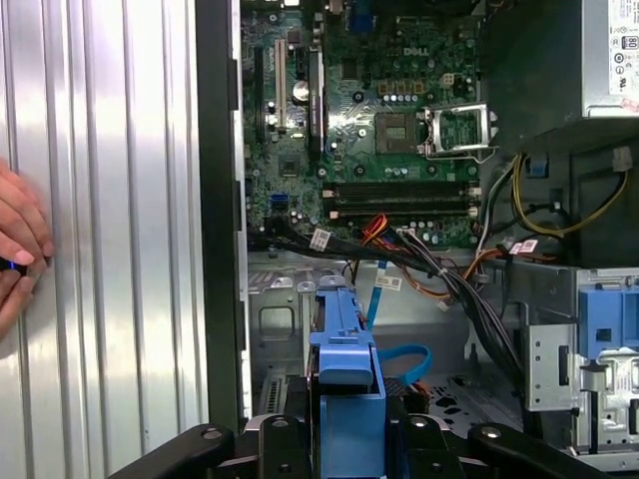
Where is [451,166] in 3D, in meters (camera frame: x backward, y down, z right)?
(-0.410, -0.081, 0.140)

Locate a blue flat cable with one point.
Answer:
(425, 357)

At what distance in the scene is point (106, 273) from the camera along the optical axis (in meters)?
0.413

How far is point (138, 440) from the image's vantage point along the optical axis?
421 mm

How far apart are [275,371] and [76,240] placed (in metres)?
0.249

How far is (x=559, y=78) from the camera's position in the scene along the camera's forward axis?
0.293 meters

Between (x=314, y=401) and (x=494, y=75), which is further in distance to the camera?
(x=494, y=75)

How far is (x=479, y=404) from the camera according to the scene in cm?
37.4

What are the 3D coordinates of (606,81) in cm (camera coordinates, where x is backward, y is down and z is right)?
(-27.2, -11.3, 20.1)

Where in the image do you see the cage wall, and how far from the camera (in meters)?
(281,323), 0.420 meters

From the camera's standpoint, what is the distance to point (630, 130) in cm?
30.6

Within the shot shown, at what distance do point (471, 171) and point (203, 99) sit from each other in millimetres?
286

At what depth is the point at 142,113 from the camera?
1.341 ft

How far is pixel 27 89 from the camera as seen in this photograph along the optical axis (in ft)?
1.316

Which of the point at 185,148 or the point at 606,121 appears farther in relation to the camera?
the point at 185,148

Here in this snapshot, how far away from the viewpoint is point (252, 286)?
28.4 cm

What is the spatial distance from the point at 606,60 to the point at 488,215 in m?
0.172

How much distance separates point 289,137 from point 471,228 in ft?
0.689

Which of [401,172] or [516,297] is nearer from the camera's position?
[516,297]
